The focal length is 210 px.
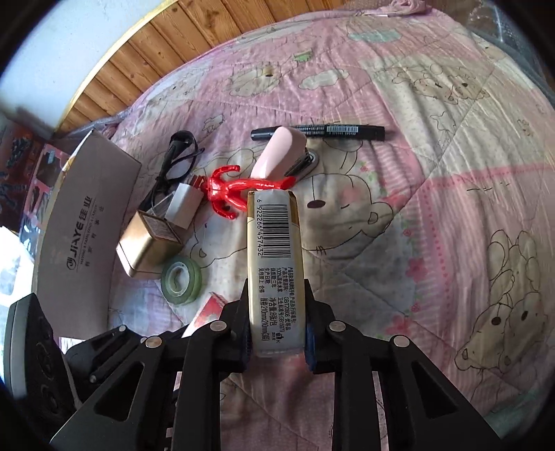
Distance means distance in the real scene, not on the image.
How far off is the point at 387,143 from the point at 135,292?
12.52 inches

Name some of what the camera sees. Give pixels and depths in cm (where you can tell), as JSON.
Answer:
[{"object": "cardboard box", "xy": [83, 221]}, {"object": "tissue pack", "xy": [273, 256], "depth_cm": 8.9}]

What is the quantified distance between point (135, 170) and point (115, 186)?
5.3 centimetres

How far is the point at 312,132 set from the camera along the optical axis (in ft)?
0.604

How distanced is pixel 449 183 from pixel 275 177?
0.481 ft

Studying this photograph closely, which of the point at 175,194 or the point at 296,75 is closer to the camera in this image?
the point at 175,194

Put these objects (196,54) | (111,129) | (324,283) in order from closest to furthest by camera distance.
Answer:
(324,283)
(196,54)
(111,129)

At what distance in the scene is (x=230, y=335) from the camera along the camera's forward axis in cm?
7.7

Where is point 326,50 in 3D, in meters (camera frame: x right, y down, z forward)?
(0.083, -0.291, 0.249)

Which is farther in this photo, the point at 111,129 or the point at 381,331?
the point at 111,129

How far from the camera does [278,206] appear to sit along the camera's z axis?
0.099m

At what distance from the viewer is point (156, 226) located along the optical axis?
0.623 feet

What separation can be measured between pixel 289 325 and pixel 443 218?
0.450ft

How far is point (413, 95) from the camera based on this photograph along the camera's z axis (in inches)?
6.50

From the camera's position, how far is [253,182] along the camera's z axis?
16.7 centimetres

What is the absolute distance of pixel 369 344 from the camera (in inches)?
2.76

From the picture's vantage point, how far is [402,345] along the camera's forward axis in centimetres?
6.2

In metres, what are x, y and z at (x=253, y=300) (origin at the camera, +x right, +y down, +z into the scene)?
(-0.009, 0.028, 0.083)
